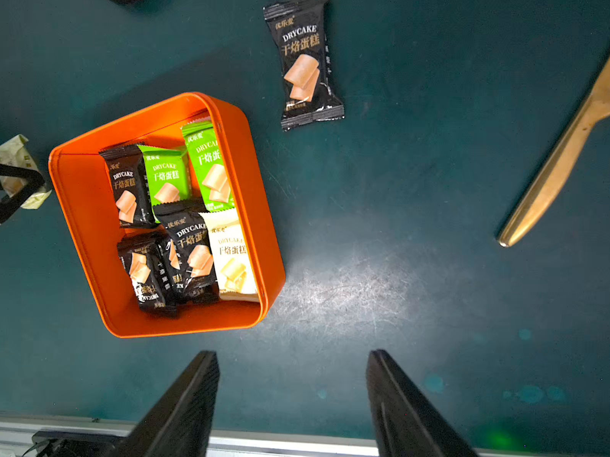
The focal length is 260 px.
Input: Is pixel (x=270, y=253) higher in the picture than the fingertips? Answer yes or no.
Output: Yes
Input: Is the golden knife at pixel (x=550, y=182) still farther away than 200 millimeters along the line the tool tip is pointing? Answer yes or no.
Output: No
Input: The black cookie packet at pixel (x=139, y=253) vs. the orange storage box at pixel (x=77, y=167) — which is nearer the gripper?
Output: The black cookie packet
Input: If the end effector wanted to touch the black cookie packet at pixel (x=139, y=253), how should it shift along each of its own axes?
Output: Left: 158 millimeters, down: 60 millimeters, forward: 167 millimeters
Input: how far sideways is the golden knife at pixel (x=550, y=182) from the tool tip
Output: Right: 189 millimeters
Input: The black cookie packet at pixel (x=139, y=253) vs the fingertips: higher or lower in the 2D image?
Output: Higher
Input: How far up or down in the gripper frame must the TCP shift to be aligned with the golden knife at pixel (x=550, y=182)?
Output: Up: 30 millimeters
